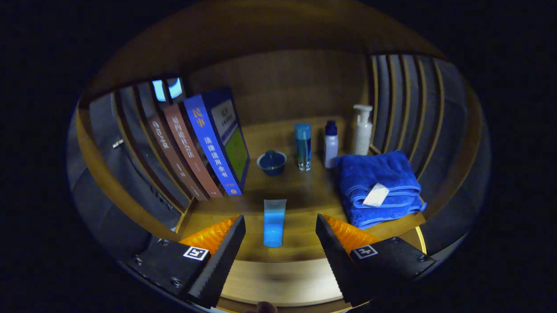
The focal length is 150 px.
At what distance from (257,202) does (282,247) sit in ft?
0.434

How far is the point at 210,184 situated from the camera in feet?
1.011

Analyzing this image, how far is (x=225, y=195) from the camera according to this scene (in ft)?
1.117

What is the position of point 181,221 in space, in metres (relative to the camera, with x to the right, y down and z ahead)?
(-0.222, 0.165, 0.248)

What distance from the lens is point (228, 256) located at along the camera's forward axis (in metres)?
0.076

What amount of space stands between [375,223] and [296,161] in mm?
290

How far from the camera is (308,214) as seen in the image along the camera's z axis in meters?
0.262

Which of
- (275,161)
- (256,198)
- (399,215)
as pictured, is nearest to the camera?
(399,215)

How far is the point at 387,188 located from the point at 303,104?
11.99 inches

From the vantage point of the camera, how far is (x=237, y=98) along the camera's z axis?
35.5cm

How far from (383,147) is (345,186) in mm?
223

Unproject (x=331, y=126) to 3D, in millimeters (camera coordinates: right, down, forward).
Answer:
(119, -79, 313)

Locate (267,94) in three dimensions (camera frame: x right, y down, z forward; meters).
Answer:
(-0.029, -0.187, 0.351)

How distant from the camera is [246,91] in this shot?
1.135 ft

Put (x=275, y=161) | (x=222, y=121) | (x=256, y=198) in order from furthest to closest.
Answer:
(x=275, y=161) > (x=256, y=198) > (x=222, y=121)

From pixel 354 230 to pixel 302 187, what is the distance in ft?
0.780

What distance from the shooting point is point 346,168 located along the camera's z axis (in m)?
0.255

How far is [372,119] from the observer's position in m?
0.361

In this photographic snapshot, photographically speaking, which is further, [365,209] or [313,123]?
[313,123]

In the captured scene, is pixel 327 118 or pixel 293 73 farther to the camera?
pixel 327 118

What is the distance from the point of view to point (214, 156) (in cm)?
26.9

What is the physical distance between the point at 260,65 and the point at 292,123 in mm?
206

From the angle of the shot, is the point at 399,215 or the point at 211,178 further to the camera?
the point at 211,178
